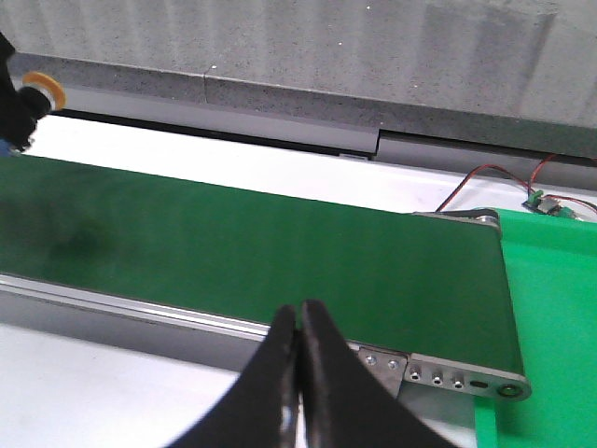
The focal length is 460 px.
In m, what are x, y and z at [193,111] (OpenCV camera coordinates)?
(-0.138, -0.131, 0.582)

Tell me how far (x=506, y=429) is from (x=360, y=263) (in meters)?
0.156

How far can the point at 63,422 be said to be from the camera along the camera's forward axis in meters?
0.327

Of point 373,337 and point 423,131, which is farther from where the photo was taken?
point 423,131

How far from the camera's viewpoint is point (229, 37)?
0.625 meters

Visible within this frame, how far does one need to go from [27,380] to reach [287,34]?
516mm

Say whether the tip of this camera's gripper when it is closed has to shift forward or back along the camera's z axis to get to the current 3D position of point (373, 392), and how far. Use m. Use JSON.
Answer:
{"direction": "back", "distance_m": 0.043}

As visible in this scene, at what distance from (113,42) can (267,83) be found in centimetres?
22.9

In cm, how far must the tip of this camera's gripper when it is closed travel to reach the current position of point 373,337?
21.2

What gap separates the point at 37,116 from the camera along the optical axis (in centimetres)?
33.0

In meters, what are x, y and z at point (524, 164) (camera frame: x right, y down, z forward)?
(0.257, -0.057, 0.531)

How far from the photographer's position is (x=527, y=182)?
1.762ft

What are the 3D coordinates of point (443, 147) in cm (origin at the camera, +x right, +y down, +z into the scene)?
(16.7, -7.9, 54.2)

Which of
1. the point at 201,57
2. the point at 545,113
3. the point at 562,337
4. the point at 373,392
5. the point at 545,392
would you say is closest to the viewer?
the point at 373,392

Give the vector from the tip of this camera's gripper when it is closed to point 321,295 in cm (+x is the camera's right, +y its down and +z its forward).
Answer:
(1.4, 2.9, 22.4)

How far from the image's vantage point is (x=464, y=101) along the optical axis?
511 millimetres

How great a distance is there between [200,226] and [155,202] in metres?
0.054

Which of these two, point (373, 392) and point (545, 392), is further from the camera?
point (545, 392)

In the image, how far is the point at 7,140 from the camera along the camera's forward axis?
0.315m

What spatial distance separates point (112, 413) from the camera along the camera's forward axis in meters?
0.334

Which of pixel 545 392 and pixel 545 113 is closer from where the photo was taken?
pixel 545 392

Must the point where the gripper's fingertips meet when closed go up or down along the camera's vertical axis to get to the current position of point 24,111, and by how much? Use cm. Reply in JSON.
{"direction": "up", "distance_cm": 10.3}

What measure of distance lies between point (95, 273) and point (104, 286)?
16 millimetres

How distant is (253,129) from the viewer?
1.913 ft

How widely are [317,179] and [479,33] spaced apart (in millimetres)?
354

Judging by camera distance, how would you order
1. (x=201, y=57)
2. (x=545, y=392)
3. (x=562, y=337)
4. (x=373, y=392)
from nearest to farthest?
(x=373, y=392)
(x=545, y=392)
(x=562, y=337)
(x=201, y=57)

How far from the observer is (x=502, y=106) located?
503 mm
